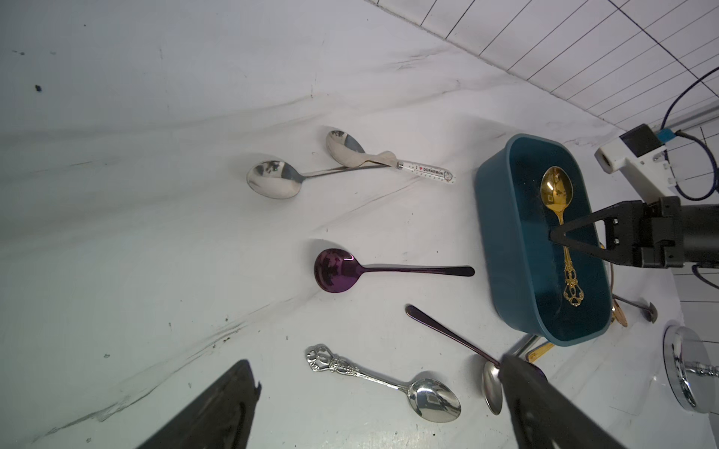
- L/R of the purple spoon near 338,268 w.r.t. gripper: left
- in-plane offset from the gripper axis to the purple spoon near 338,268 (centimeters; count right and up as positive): (-3.2, -5.6)
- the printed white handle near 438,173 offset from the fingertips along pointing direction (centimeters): 25.6
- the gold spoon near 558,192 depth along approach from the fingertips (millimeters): 264
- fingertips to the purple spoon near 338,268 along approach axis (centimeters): 13.6
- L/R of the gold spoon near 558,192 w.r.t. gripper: right
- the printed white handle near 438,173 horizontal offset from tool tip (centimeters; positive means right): 8.5
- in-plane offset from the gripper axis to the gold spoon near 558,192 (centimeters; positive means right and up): (25.3, -3.0)
